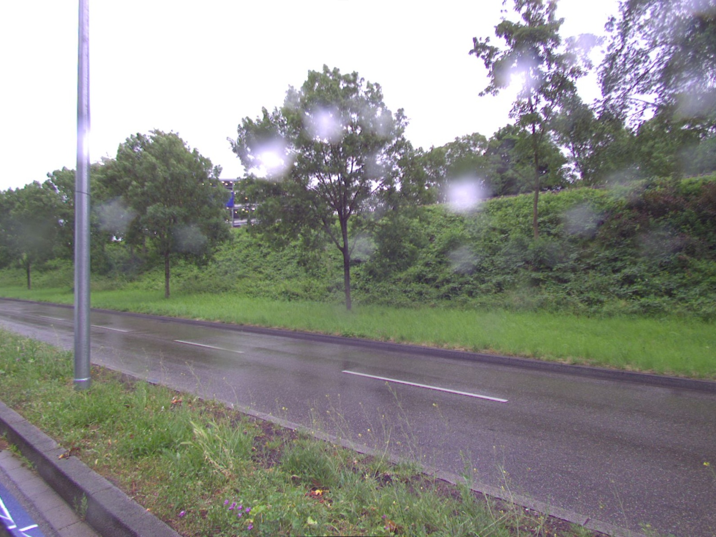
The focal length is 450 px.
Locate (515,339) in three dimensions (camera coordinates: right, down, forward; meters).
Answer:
(3.61, 1.59, 10.37)

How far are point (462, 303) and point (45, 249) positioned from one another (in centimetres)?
3230

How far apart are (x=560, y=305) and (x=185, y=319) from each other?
14.0m

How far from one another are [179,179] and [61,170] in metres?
18.2

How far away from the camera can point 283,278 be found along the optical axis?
89.6 ft

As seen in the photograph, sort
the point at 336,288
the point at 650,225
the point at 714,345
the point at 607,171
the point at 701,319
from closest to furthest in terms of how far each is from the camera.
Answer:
the point at 714,345
the point at 701,319
the point at 650,225
the point at 336,288
the point at 607,171

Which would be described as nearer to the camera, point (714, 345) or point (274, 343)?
point (714, 345)

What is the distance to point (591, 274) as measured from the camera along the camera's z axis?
17.5 m

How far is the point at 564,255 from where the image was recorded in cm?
1883

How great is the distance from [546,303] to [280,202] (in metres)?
9.56

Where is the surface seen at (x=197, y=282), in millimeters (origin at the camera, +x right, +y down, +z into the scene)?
(-11833, 965, 32609)

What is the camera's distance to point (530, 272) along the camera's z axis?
18244mm

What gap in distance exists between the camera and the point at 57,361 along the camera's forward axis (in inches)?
270

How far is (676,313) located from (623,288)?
9.34 ft

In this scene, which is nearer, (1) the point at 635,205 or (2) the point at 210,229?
(1) the point at 635,205

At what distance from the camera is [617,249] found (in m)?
17.3

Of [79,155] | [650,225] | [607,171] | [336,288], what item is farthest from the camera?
[607,171]

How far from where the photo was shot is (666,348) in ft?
29.9

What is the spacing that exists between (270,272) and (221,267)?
7.22 m

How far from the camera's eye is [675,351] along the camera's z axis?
27.7ft

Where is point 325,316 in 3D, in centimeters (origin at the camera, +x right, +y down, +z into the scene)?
(-120, 171, 1639)

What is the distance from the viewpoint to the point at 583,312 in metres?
14.4

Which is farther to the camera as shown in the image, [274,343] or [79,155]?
[274,343]
